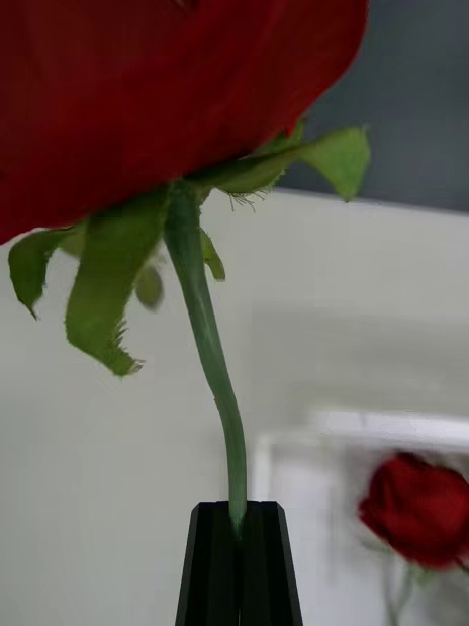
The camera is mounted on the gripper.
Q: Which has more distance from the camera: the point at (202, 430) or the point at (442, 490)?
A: The point at (202, 430)
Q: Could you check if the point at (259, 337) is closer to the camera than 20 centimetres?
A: No
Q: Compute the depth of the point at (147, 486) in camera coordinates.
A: 35.2 centimetres
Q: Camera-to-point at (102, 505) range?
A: 34.9 centimetres
